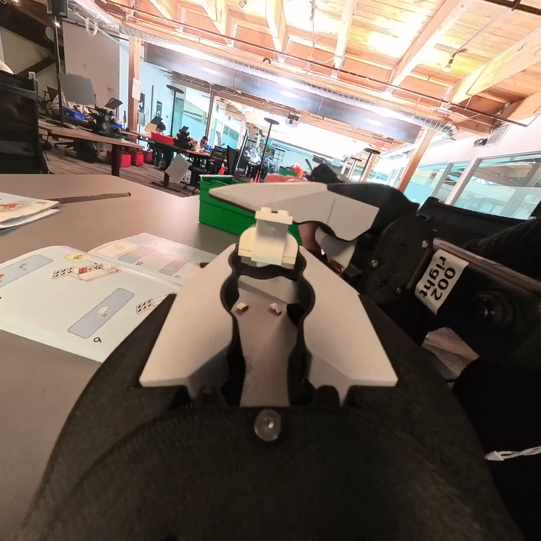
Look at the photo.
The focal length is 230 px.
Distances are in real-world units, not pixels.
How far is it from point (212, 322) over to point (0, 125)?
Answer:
2.27 m
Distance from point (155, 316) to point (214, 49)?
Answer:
6.86 m
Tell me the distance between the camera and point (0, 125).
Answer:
1.38 m
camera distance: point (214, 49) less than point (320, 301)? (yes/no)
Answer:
No
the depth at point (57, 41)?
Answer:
2.73 m
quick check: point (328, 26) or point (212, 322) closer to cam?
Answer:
Point (212, 322)
